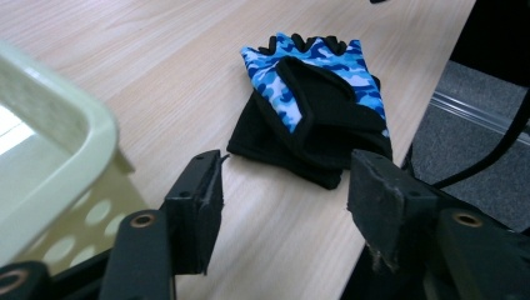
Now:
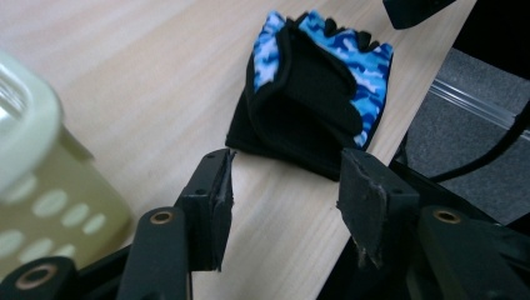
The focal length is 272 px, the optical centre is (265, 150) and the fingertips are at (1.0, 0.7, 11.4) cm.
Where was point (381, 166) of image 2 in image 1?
[395, 168]
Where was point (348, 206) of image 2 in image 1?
[359, 209]
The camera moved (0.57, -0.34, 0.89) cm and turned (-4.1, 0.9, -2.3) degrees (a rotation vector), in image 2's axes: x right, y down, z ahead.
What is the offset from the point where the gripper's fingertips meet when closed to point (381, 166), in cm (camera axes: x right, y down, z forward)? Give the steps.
Same point in image 1: (395, 168)
Lens distortion: small
Corrected for the turn = (395, 168) rotated by (4.1, -0.9, 2.3) degrees = (389, 154)
Parallax in y = 154 − 166 = -12 px
Pixels from centre = 154 − 150 = 4 px
Depth = (focal length × move down − pixels from centre × move ahead) / parallax = (272 × (-0.34) − 4 × 0.89) / (-12) = (-92.48 − 3.56) / (-12) = -96.04 / (-12) = 8.0 cm
Right of the camera = (x − centre x) × depth / focal length = (381 − 265) × 8.0 / 272 = 3.4 cm
Down from the camera = (y − centre y) × depth / focal length = (166 − 150) × 8.0 / 272 = 0.5 cm
From the fingertips = (right, down, depth) − fingertips = (3.4, 0.5, 8.0) − (1.0, 0.7, 11.4) = (2.4, -0.2, -3.4) cm
Between the fingers? maybe
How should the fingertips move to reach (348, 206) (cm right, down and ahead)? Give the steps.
Same point in image 1: (359, 209)
Lens distortion: small
Corrected for the turn = (359, 209) rotated by (4.1, -0.9, 2.3) degrees = (351, 192)
Parallax in y = 192 − 206 = -14 px
Pixels from centre = 192 − 150 = 42 px
Depth = (focal length × move down − pixels from centre × move ahead) / parallax = (272 × (-0.34) − 42 × 0.89) / (-14) = (-92.48 − 37.38) / (-14) = -129.86 / (-14) = 9.3 cm
Right of the camera = (x − centre x) × depth / focal length = (348 − 265) × 9.3 / 272 = 2.8 cm
Down from the camera = (y − centre y) × depth / focal length = (206 − 150) × 9.3 / 272 = 1.9 cm
From the fingertips = (right, down, depth) − fingertips = (2.8, 1.9, 9.3) − (1.0, 0.7, 11.4) = (1.8, 1.2, -2.1) cm
Between the fingers? yes
